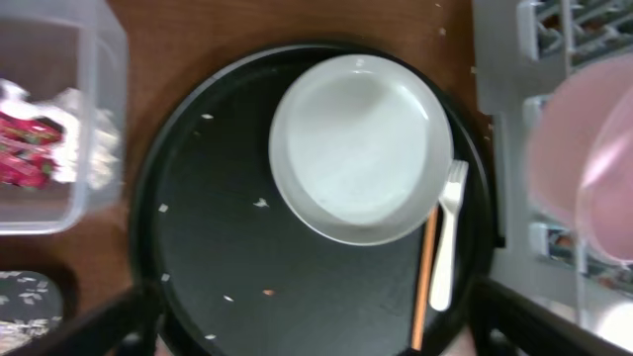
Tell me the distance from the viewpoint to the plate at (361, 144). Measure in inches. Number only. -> 13.2
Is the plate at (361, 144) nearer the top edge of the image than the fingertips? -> yes
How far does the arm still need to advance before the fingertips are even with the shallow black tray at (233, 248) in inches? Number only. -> 6.9
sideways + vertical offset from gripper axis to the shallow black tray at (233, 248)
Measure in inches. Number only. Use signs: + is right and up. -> [-3.1, -4.9]
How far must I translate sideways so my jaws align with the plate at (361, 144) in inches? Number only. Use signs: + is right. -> +1.8
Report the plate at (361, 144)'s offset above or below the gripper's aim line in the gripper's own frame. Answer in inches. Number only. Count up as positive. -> -1.7
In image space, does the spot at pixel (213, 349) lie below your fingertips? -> yes
